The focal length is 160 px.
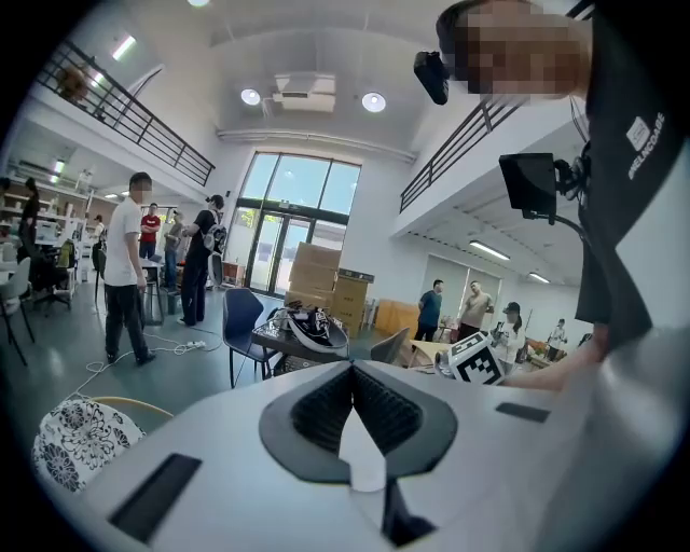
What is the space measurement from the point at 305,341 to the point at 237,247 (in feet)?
14.87

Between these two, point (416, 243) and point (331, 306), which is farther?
point (416, 243)

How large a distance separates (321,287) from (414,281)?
2.60 m

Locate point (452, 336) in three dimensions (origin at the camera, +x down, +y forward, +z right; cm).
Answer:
(146.9, 339.9, 258.4)

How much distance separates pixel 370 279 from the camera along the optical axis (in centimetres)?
278.4

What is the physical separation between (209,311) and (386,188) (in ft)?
15.82

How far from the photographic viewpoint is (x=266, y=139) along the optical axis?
12.354ft

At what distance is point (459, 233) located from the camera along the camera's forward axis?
3016 mm

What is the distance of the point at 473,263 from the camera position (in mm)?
4066

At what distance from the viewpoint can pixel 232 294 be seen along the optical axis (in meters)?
1.12

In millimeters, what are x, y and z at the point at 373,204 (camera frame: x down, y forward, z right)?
(-1877, 3982, 724)

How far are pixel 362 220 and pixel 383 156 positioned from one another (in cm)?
204.1

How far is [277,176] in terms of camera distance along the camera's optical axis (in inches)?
163.36

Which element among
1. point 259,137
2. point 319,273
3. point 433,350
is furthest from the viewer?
point 259,137

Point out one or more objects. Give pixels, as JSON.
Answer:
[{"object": "cushion", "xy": [74, 438]}]

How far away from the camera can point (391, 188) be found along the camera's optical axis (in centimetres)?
394.5

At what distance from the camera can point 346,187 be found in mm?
4227

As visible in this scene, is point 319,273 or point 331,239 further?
point 331,239
